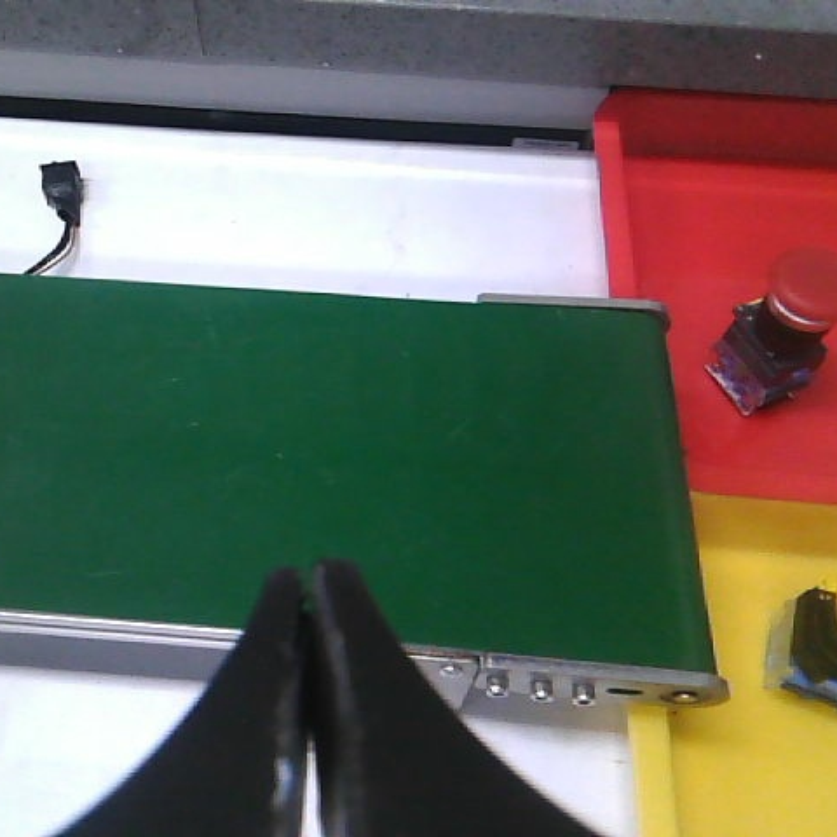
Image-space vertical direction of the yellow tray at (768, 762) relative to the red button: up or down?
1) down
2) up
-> 1
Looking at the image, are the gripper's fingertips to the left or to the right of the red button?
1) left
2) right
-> 1
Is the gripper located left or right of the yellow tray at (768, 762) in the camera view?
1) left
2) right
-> 1
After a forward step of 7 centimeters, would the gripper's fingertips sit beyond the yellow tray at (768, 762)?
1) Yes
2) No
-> 2
